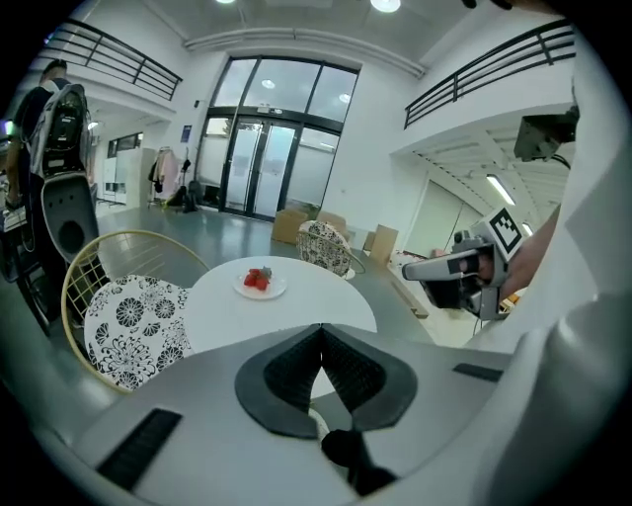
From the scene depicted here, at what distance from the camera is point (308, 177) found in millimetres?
3406

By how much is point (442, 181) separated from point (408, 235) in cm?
189.0

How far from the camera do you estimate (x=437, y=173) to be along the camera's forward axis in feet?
10.206

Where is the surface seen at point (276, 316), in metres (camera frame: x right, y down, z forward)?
(-0.093, 0.144, 0.313)

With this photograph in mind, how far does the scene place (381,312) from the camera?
5.217 ft

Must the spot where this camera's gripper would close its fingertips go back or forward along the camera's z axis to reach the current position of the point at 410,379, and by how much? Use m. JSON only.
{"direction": "back", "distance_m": 0.069}

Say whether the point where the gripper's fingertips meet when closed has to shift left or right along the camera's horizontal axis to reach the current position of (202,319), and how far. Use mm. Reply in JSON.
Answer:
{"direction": "left", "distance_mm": 239}

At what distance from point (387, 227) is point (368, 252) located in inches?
31.30

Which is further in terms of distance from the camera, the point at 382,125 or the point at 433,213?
the point at 433,213

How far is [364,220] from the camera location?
355.2 cm

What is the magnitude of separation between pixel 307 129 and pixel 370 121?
4.932ft

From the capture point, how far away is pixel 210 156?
3.047m

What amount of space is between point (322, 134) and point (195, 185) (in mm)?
3387

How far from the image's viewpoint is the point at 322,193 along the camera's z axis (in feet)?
11.657

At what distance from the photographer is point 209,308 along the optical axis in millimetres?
272

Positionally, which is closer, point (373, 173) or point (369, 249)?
point (373, 173)

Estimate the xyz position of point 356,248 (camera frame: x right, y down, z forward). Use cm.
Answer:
(98.9, -10.9, 367.8)

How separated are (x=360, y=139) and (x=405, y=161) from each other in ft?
4.034

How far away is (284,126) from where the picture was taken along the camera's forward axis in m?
2.902

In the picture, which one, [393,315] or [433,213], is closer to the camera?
[393,315]

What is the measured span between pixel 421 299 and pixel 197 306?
3.164 m

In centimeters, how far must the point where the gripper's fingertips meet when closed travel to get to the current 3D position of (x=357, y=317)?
30.5

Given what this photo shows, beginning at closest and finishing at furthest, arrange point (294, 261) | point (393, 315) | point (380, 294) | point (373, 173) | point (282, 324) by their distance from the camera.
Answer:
1. point (282, 324)
2. point (294, 261)
3. point (393, 315)
4. point (380, 294)
5. point (373, 173)

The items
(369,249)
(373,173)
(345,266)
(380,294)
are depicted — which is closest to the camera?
(345,266)

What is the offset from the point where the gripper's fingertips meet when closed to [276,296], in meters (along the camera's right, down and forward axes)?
(-0.115, 0.060, 0.258)

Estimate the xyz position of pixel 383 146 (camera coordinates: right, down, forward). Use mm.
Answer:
(1552, -2504, 2908)

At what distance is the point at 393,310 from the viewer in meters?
1.684
